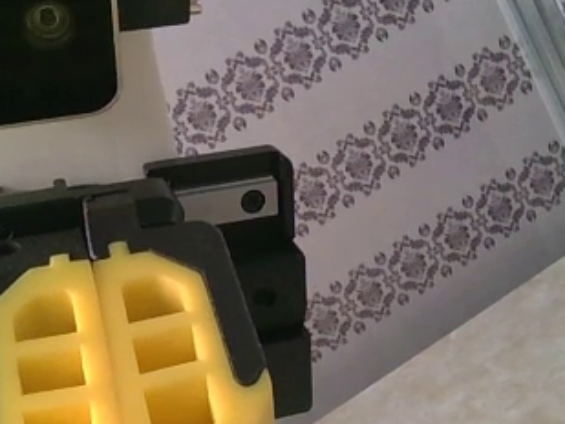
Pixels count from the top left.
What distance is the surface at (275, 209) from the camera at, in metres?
About 0.178 m.
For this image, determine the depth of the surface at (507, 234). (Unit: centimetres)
The surface at (507, 234) sits about 86.0 cm away.
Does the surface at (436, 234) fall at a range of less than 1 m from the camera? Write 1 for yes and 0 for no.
1
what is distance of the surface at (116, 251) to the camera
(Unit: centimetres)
I'd estimate 13.5 cm.
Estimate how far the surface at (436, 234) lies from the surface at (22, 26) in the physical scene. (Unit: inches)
That's roughly 29.4 in.
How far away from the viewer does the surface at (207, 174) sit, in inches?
That's 6.8 in.
